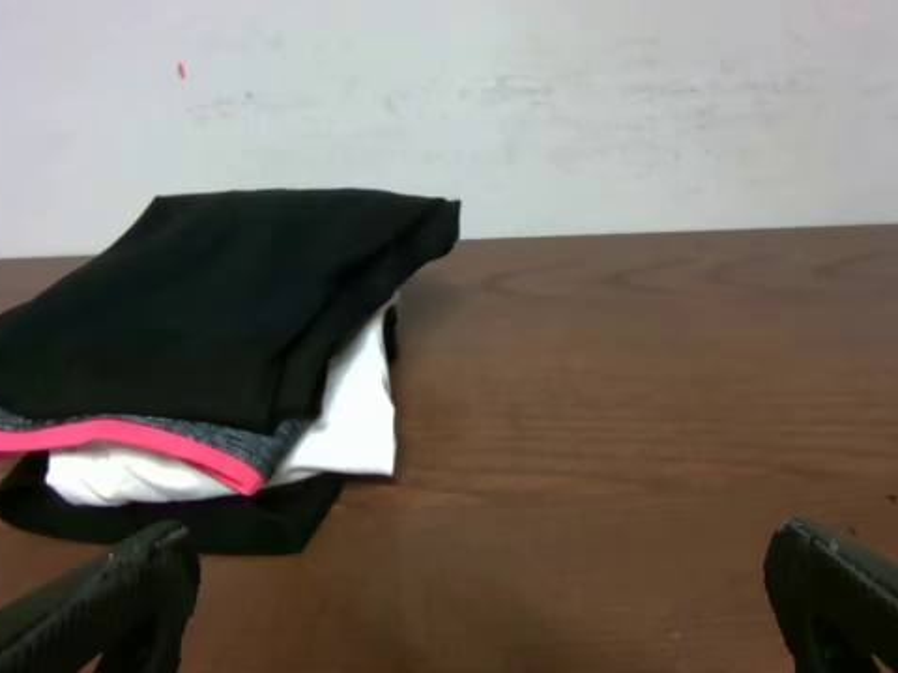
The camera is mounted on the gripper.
Input: Am I, at my fingertips, closer than 5 in to the white fabric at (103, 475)? Answer in JSON.
Output: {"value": false}
